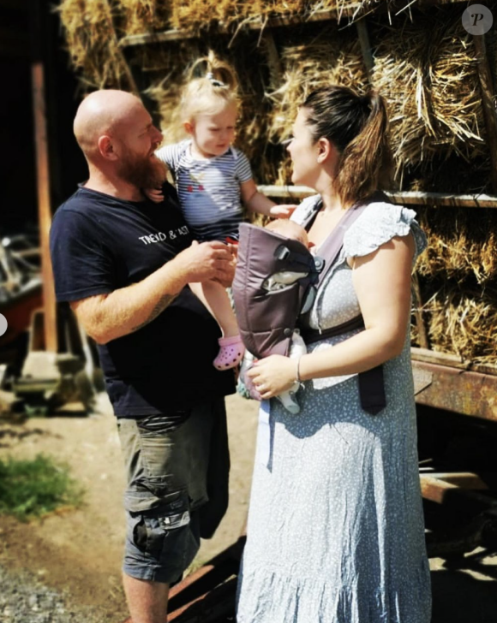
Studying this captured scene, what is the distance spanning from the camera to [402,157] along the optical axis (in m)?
2.66

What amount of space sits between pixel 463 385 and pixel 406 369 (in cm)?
61

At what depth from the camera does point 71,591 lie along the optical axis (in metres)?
3.65

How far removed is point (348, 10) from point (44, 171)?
12.5 ft

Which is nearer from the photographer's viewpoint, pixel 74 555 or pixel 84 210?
pixel 84 210

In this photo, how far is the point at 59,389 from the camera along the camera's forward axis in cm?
596

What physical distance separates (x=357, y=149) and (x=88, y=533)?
2.89 metres

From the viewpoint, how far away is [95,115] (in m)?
2.48

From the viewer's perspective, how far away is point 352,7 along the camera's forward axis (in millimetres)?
2508

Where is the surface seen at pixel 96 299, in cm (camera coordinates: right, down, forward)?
(-45, -3, 241)

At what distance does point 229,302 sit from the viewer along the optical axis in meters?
2.63

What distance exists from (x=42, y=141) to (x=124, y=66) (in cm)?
253

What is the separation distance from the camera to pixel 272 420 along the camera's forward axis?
90.8 inches

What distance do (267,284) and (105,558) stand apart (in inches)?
93.3

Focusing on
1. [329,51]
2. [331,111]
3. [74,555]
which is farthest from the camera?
[74,555]

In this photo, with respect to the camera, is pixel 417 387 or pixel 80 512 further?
pixel 80 512

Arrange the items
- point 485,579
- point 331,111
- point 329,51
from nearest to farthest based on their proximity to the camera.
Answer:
point 331,111 < point 329,51 < point 485,579

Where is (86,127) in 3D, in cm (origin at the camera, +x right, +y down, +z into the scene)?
(-50, -56, 249)

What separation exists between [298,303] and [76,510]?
9.24ft

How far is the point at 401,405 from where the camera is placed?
225 cm

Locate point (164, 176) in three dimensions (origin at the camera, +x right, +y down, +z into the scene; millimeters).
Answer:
(-278, -444, 2678)

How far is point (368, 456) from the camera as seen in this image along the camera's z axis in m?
2.20

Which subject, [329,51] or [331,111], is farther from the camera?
[329,51]
